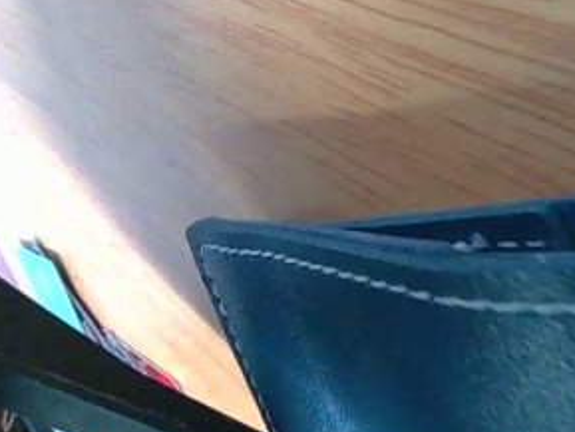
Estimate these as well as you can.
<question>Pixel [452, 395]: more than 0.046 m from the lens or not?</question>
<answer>yes</answer>
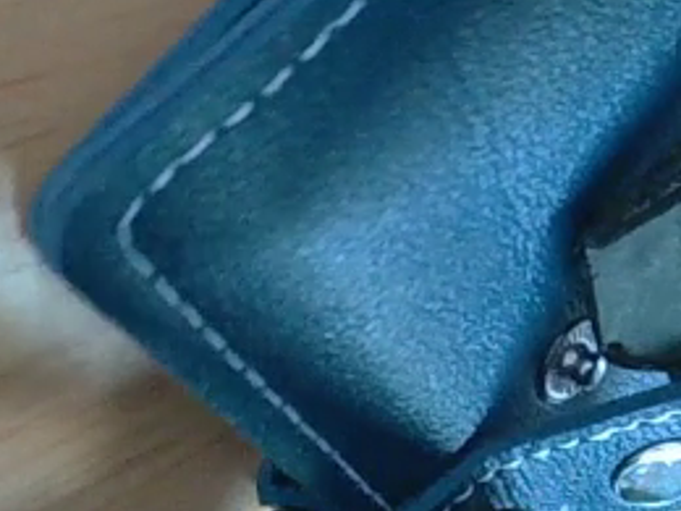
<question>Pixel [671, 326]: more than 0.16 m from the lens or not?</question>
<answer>no</answer>
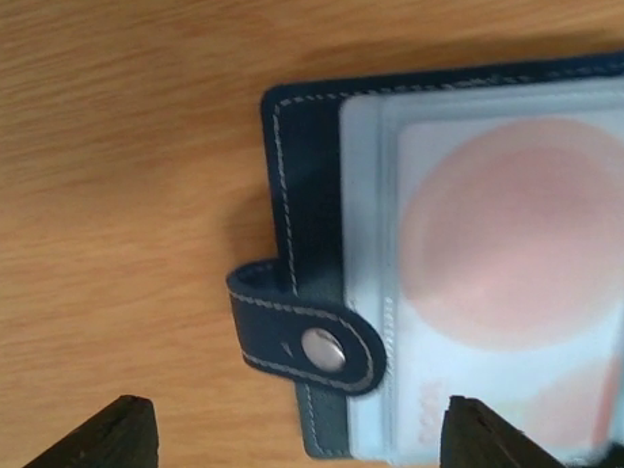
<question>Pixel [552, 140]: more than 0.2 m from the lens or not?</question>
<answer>no</answer>
